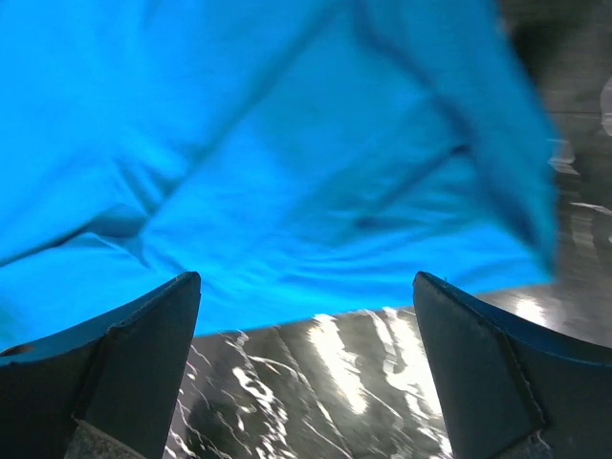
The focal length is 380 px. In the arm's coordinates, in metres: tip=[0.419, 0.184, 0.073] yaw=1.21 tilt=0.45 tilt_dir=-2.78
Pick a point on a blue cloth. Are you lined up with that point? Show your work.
Blue cloth: at (302, 152)
Spot straight below the gripper: (336, 223)
Error right in the image ~ -0.017 m
Error up in the image ~ 0.036 m
Image right, in the arm's axes = (cos(yaw), sin(yaw)) = (cos(1.21), sin(1.21)) = (0.353, 0.936)
Image up, in the arm's axes = (-sin(yaw), cos(yaw)) = (-0.936, 0.353)
Move = error right * image right + error up * image up = -0.017 * (0.353, 0.936) + 0.036 * (-0.936, 0.353) = (-0.040, -0.003) m
Goal = tip + move = (0.419, 0.184) + (-0.040, -0.003) = (0.379, 0.181) m
Distance to move = sqrt((-0.040)**2 + (-0.003)**2) = 0.040 m
Lined up (within 0.02 m)? 0.040 >= 0.02, so no
